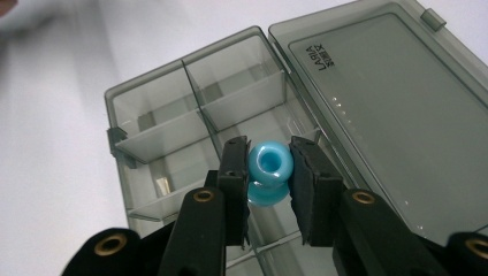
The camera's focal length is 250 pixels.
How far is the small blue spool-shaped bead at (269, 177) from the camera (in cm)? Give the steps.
True span ≈ 2.5 cm
Opposite edges: (269, 205), (271, 142)
Span in pixels = √((271 − 269)² + (205 − 142)²) = 63 px
Distance from the camera = focal length × true span / span in pixels = 250 × 2.5 / 63 = 9.9 cm
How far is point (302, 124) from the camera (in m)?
0.20
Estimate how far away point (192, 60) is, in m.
0.19
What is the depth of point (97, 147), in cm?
22.1
